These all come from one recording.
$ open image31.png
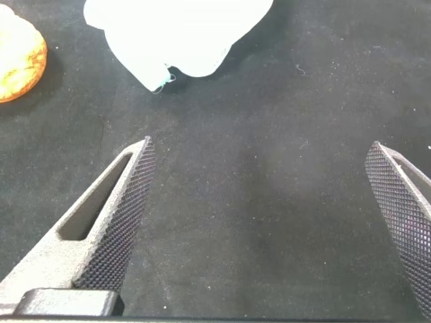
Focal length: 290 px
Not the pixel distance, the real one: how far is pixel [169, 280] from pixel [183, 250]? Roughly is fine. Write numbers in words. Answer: Two centimetres.
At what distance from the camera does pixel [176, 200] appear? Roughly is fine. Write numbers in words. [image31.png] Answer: Twenty centimetres.
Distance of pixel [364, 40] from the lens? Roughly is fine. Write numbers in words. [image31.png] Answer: Twenty-four centimetres.
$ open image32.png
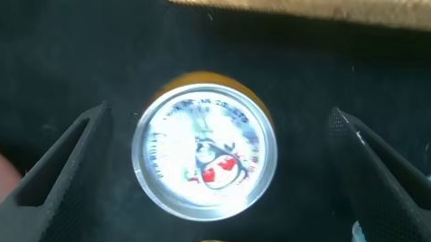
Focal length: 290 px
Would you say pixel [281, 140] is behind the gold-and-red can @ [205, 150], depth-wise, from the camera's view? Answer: Yes.
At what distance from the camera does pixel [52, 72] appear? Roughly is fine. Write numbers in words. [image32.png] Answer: Twenty centimetres.
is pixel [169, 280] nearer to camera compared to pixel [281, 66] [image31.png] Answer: Yes.
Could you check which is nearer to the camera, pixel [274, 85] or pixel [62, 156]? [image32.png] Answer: Pixel [62, 156].
